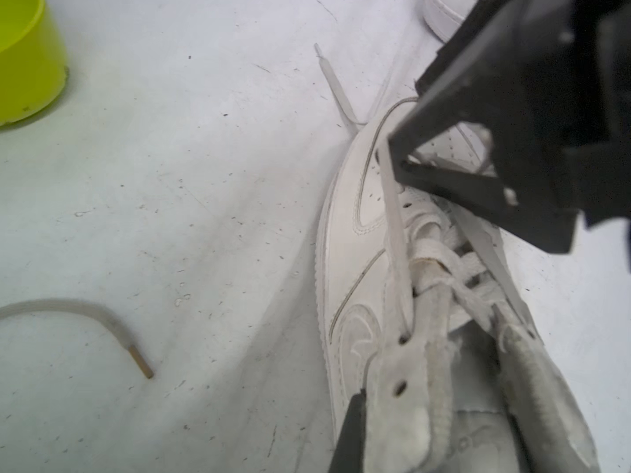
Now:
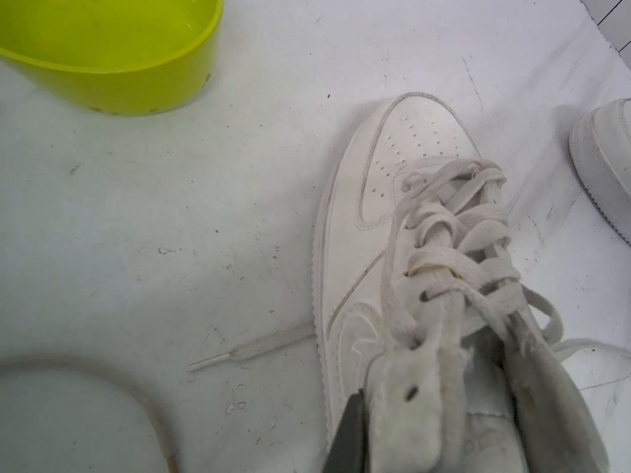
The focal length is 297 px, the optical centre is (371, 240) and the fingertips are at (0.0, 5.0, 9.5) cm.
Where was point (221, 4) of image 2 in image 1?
out of view
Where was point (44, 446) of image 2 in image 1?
[25, 375]
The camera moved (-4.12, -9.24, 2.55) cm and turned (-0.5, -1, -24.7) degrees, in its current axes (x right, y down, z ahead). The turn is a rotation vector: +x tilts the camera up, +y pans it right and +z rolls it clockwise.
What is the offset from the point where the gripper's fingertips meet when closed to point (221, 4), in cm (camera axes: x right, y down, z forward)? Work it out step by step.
In image 1: out of view, so can't triangulate
Depth ≈ 15.3 cm
Right of the camera ≈ -7.8 cm
Down from the camera ≈ -11.4 cm
From the fingertips = (right, down, depth) - fingertips = (-7.8, -11.4, 15.3) - (0.0, 5.0, 9.5) = (-7.8, -16.4, 5.8) cm
Between the fingers? no
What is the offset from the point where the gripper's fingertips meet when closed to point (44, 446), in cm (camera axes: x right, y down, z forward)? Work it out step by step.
In image 1: (25, 375)
Lens distortion: small
With the camera's turn undone = (25, 375) rotated by (0.5, 1, 24.7) degrees = (14, 217)
Parallax in y = 217 - 446 = -229 px
Pixels from centre = 217 - 240 = -23 px
Depth = (focal length · move down - pixels from centre · move ahead) / parallax = (297 · (-9.24) - (-23) · 2.55) / (-229) = (-2744.28 - (-58.65)) / (-229) = -2685.63 / (-229) = 11.7 cm
Right of the camera ≈ -13.0 cm
Down from the camera ≈ 7.6 cm
From the fingertips = (right, down, depth) - fingertips = (-13.0, 7.6, 11.7) - (0.0, 5.0, 9.5) = (-13.0, 2.6, 2.2) cm
Between the fingers? no
